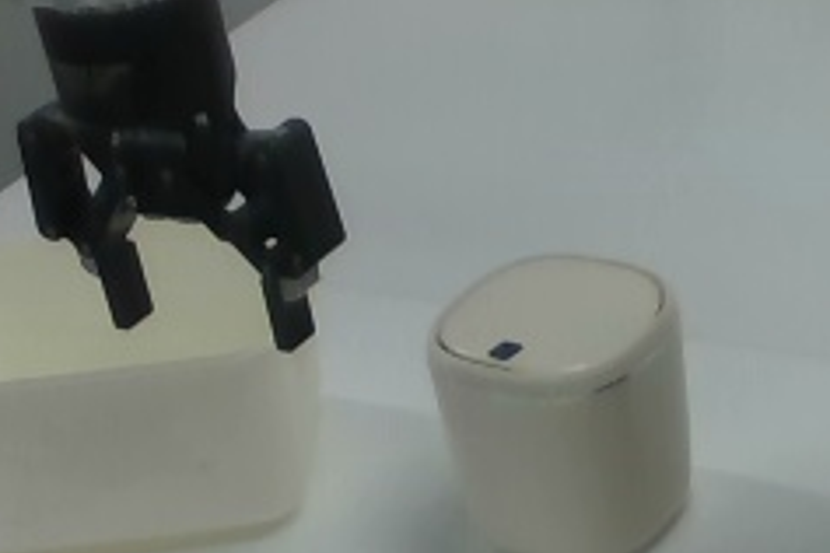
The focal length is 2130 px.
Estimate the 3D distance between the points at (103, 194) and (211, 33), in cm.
9.4
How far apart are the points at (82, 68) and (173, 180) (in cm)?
6.2
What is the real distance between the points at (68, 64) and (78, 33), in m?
0.018
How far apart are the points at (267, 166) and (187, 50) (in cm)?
5.7
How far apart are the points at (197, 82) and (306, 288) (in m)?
0.103
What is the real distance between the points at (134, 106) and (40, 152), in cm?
8.9
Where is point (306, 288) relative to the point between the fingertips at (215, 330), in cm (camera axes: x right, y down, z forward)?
4.6, -1.6, -3.6
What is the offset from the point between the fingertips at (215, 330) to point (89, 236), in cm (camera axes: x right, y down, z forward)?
-5.4, -4.2, -1.3
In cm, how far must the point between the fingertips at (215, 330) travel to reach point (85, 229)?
7.3
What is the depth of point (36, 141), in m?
0.938
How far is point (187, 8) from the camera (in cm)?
86.7
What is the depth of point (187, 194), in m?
0.905
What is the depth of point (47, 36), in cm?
87.0
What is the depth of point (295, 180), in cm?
89.6
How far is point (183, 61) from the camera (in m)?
0.872
